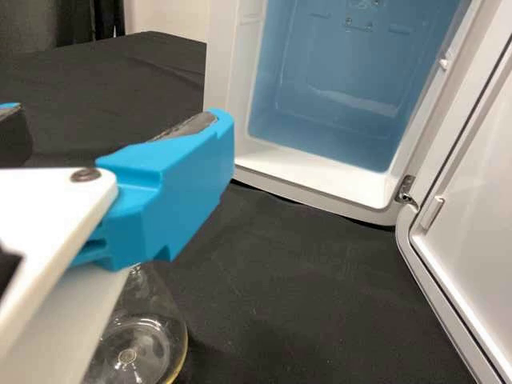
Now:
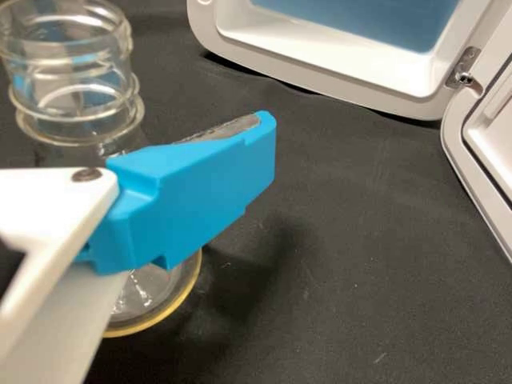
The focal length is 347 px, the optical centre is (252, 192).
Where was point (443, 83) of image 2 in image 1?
[393, 199]
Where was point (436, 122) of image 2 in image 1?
[392, 227]
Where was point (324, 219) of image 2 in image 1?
[304, 306]
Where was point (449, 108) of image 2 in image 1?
[399, 217]
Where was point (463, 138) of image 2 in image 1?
[410, 242]
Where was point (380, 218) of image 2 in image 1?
[348, 305]
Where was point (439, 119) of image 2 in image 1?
[394, 225]
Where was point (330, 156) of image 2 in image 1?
[309, 254]
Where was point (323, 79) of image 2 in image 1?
[304, 193]
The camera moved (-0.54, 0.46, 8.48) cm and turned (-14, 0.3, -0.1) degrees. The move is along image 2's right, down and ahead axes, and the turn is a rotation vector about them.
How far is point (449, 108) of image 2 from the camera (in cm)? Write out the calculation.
Match in image 1: (399, 217)
Lens distortion: small
Corrected for the turn = (399, 217) rotated by (14, -0.3, 0.1) degrees = (399, 132)
Shift in x = 399 - 449 = -50 px
Pixels from centre = 399 - 252 = 147 px
Depth = (focal length * move right - pixels from centre * move ahead) / shift = (347 * (-0.54) - 147 * 8.48) / (-50) = (-187.38 - 1246.56) / (-50) = -1433.94 / (-50) = 28.7 cm
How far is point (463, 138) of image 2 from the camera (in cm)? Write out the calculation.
Match in image 1: (410, 242)
Lens distortion: small
Corrected for the turn = (410, 242) rotated by (14, -0.3, 0.1) degrees = (407, 157)
Shift in x = 407 - 463 = -56 px
Pixels from centre = 407 - 252 = 155 px
Depth = (focal length * move right - pixels from centre * move ahead) / shift = (347 * (-0.54) - 155 * 8.48) / (-56) = (-187.38 - 1314.4) / (-56) = -1501.78 / (-56) = 26.8 cm
